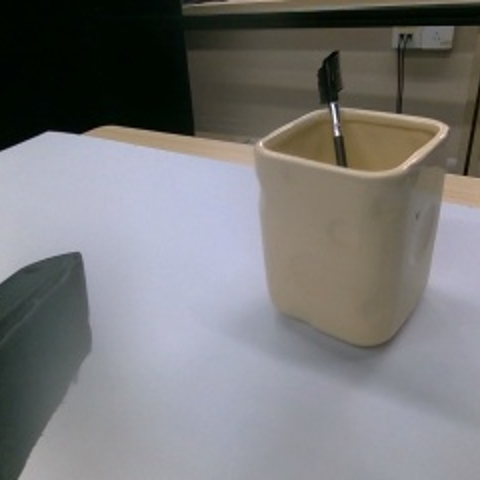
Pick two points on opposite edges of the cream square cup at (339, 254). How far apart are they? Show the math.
Actual size ≈ 13.0 cm
Opposite edges: (332, 334), (354, 111)
Size in pixels = √((354 − 332)² + (334 − 111)²) = 224 px
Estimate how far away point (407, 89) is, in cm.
135.2
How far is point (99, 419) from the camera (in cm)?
22.1
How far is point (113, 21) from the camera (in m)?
1.111
